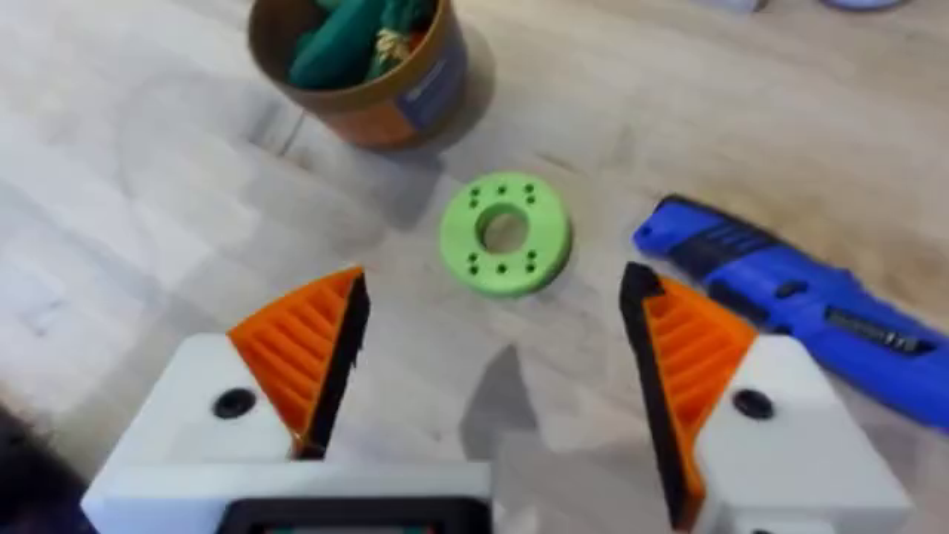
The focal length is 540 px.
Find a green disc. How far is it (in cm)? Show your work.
Location: (512, 273)
Endpoints: (441, 234), (570, 234)
Span in pixels = 570 − 441 = 129 px
True span ≈ 8.8 cm
Depth = focal length × true span ÷ span in pixels = 540 × 8.8 ÷ 129 = 36.8 cm
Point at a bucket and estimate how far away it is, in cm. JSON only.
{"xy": [383, 113], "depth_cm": 35.4}
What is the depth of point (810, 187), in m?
0.35
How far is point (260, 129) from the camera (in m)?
0.46
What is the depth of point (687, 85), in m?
0.39
